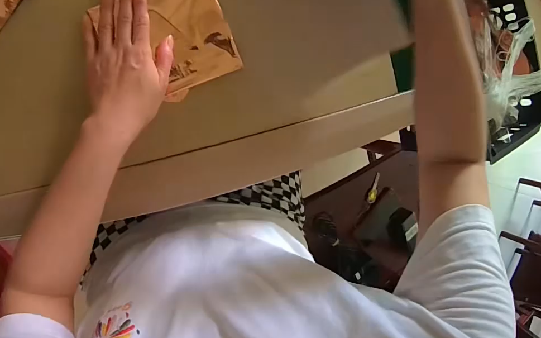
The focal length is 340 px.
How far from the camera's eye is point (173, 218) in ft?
1.563

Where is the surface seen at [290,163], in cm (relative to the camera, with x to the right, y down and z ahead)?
(2.9, -0.7, 50.0)

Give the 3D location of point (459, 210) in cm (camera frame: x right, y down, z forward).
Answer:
(16.7, 4.0, 26.4)

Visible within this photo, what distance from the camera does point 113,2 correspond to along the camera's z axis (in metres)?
0.310

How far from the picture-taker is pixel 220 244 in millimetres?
383

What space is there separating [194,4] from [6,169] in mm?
282

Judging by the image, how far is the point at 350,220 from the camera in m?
0.878

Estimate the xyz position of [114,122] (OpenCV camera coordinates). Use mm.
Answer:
(-144, -42, 293)

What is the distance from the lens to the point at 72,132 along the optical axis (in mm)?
310

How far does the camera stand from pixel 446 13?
0.248 metres

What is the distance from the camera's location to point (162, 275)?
32.8cm

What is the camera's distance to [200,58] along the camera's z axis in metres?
0.360

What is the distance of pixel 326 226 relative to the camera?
0.839 meters
